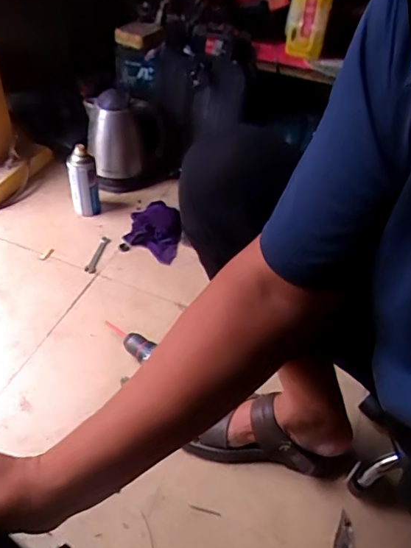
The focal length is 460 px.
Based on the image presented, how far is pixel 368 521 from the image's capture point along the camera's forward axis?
0.731m

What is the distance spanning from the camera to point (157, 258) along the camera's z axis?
1.078 meters

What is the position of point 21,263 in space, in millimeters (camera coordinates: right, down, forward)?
(-410, -23, 1019)

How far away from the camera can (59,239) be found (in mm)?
1088

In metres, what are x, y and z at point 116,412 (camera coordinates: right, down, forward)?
(-0.071, 0.111, 0.364)

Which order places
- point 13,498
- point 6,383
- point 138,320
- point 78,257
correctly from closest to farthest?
point 13,498, point 6,383, point 138,320, point 78,257

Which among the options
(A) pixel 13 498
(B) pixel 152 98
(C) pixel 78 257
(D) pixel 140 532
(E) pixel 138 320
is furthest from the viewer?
(B) pixel 152 98

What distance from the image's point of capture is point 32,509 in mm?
329

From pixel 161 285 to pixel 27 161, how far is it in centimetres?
54.4

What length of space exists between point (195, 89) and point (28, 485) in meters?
1.072

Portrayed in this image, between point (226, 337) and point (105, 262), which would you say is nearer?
point (226, 337)

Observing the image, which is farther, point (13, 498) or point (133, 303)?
point (133, 303)

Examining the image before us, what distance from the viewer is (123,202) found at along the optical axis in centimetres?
121.7

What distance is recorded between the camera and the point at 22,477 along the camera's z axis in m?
0.333

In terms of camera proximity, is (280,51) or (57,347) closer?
(57,347)

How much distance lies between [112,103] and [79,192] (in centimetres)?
23.9

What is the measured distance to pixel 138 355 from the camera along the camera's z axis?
836 millimetres

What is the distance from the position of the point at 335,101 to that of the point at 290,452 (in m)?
0.567

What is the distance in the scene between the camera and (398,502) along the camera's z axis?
0.722 meters

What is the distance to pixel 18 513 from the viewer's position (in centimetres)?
32.6

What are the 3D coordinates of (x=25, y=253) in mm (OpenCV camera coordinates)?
(-410, -47, 1041)

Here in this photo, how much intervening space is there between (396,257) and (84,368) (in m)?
0.694

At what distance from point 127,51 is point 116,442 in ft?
3.730
